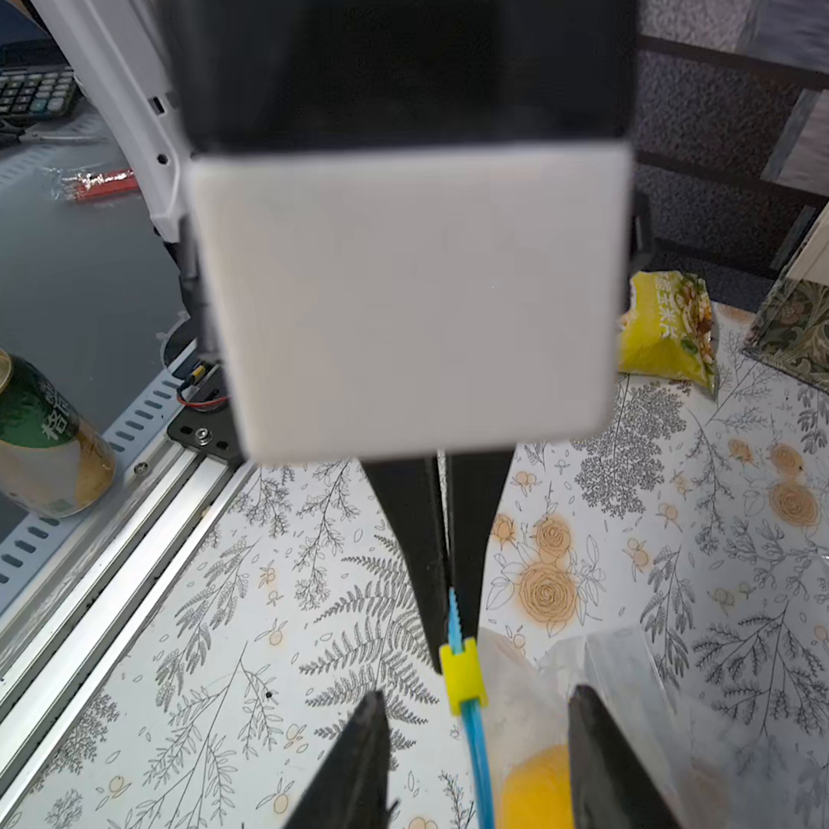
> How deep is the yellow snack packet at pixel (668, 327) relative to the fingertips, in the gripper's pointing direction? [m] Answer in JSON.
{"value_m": 0.39}
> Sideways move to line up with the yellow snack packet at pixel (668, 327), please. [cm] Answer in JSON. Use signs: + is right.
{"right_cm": 17}
